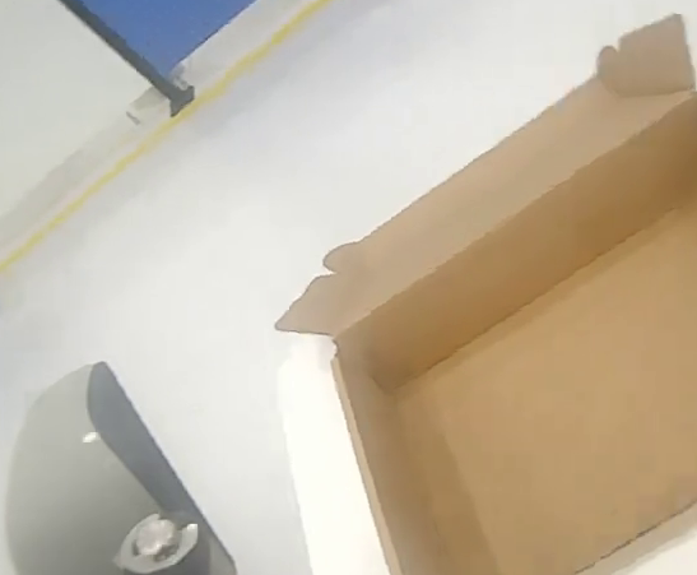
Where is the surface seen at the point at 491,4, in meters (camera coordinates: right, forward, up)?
(0.491, 2.182, 0.986)

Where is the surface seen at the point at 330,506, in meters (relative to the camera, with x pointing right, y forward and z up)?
(-0.016, 0.463, -0.165)

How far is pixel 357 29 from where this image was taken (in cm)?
266.9

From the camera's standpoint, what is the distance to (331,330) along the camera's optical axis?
19.00 inches

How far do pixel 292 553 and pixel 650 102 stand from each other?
4.351 ft

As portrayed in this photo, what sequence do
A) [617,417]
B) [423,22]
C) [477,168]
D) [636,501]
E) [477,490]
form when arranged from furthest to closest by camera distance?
[423,22]
[477,168]
[477,490]
[617,417]
[636,501]

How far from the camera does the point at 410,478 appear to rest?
0.414 m

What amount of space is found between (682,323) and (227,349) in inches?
70.13

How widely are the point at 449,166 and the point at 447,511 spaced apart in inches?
60.97

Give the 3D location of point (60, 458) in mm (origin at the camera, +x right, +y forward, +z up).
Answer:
(-41, 96, -25)

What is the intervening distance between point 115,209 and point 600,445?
10.052ft

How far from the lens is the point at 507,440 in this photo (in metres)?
0.398

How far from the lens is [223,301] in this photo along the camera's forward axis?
7.185 feet

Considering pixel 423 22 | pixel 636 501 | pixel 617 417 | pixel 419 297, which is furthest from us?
pixel 423 22

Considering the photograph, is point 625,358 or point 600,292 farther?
point 600,292

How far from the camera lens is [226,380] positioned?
1954 mm

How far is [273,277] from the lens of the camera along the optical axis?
6.861 feet

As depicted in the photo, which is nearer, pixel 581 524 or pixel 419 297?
pixel 581 524

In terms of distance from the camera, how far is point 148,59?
3217 millimetres

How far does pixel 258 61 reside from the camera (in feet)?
10.095

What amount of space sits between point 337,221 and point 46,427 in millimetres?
1954

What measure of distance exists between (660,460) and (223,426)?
5.405 ft
